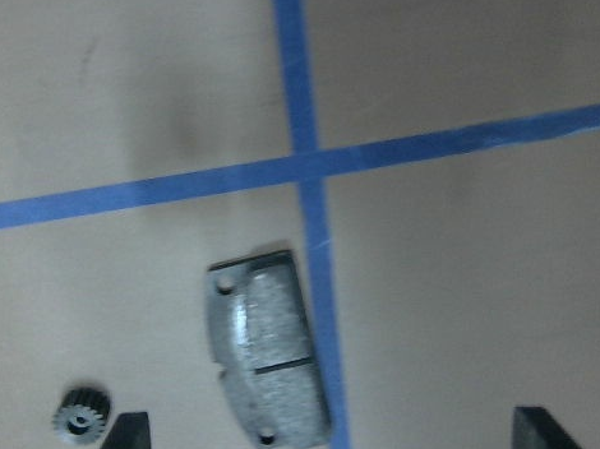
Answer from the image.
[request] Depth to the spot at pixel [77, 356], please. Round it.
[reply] 24 cm
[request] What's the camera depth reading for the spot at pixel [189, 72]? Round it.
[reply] 20 cm
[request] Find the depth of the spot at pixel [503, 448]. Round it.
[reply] 27 cm
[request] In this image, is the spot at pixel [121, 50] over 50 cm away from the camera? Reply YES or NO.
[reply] NO
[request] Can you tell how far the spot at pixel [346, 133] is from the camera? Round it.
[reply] 22 cm
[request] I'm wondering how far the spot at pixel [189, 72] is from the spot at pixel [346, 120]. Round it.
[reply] 6 cm
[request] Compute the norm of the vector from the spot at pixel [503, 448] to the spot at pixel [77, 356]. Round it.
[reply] 19 cm
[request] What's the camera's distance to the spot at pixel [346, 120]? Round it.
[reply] 21 cm
